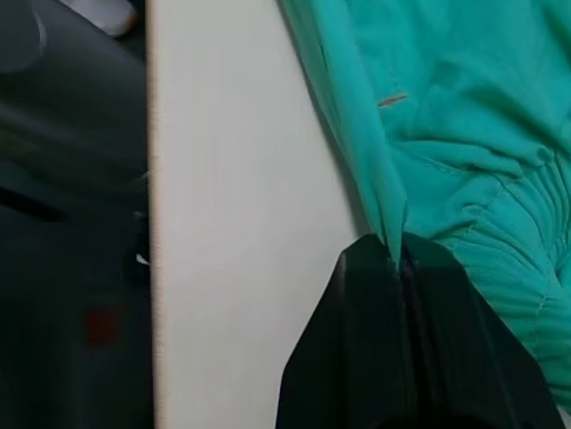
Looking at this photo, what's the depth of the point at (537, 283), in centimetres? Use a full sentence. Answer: The point at (537, 283) is at a depth of 10.0 centimetres.
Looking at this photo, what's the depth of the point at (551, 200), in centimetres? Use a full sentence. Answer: The point at (551, 200) is at a depth of 11.3 centimetres.
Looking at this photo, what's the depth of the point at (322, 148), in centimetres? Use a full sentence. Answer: The point at (322, 148) is at a depth of 12.2 centimetres.
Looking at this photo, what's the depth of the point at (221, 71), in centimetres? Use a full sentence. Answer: The point at (221, 71) is at a depth of 13.0 centimetres.
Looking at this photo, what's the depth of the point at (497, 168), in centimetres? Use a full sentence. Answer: The point at (497, 168) is at a depth of 11.3 centimetres.
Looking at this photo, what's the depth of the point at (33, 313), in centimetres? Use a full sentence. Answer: The point at (33, 313) is at a depth of 91.1 centimetres.
